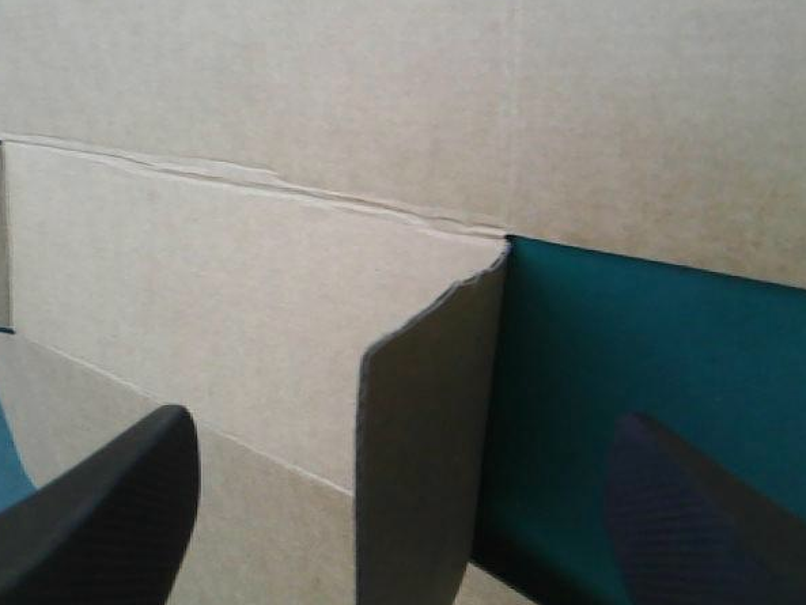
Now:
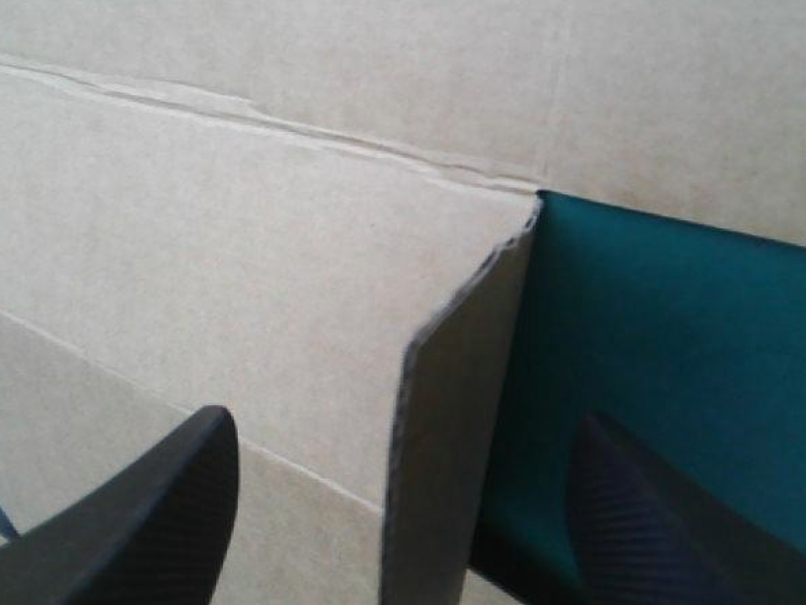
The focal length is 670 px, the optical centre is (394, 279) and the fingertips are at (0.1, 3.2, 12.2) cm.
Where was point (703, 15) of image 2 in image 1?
[614, 94]
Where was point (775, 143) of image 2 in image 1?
[680, 190]
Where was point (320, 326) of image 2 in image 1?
[338, 358]
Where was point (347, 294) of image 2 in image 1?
[359, 328]
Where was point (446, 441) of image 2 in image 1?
[419, 437]
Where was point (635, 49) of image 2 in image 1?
[566, 121]
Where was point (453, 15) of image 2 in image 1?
[428, 100]
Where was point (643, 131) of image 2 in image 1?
[580, 185]
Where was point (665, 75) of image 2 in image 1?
[591, 140]
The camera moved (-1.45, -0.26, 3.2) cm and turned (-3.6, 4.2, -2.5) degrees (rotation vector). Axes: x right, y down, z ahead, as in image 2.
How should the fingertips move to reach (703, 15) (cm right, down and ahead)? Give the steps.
In image 1: (614, 94)
Lens distortion: small
Without the rotation = (614, 94) rotated by (3.6, -4.2, 2.5) degrees = (573, 61)
Disparity in x = 573 - 703 = -130 px
Pixels from centre = 573 - 394 = 179 px
Depth = (focal length * move right - pixels from centre * move ahead) / disparity = (670 * (-1.45) - 179 * 3.2) / (-130) = (-971.5 - 572.8) / (-130) = -1544.3 / (-130) = 11.9 cm
Right of the camera = (x - centre x) * depth / focal length = (703 - 394) * 11.9 / 670 = 5.5 cm
Down from the camera = (y - centre y) * depth / focal length = (15 - 279) * 11.9 / 670 = -4.7 cm
From the fingertips = (right, down, depth) - fingertips = (5.5, -4.7, 11.9) - (0.1, 3.2, 12.2) = (5.4, -7.9, -0.3) cm
Between the fingers? no
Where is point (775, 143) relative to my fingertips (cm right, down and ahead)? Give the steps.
In image 1: (680, 190)
Lens distortion: small
Without the rotation = (680, 190) rotated by (3.6, -4.2, 2.5) degrees = (630, 161)
Disparity in x = 630 - 775 = -145 px
Pixels from centre = 630 - 394 = 236 px
Depth = (focal length * move right - pixels from centre * move ahead) / disparity = (670 * (-1.45) - 236 * 3.2) / (-145) = (-971.5 - 755.2) / (-145) = -1726.7 / (-145) = 11.9 cm
Right of the camera = (x - centre x) * depth / focal length = (775 - 394) * 11.9 / 670 = 6.8 cm
Down from the camera = (y - centre y) * depth / focal length = (143 - 279) * 11.9 / 670 = -2.4 cm
From the fingertips = (right, down, depth) - fingertips = (6.8, -2.4, 11.9) - (0.1, 3.2, 12.2) = (6.7, -5.6, -0.3) cm
Between the fingers? no
